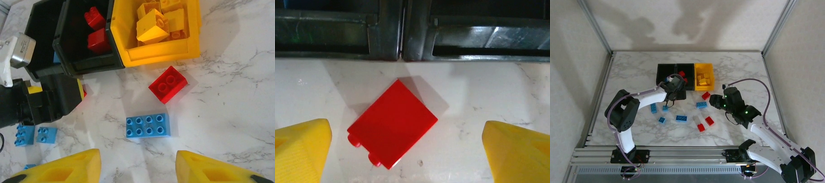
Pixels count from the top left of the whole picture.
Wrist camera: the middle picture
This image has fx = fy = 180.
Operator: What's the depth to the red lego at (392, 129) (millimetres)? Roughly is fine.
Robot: The camera is 93 millimetres from the red lego at (392, 129).
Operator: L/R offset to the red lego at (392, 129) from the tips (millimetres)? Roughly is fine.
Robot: It's 8 millimetres to the left.
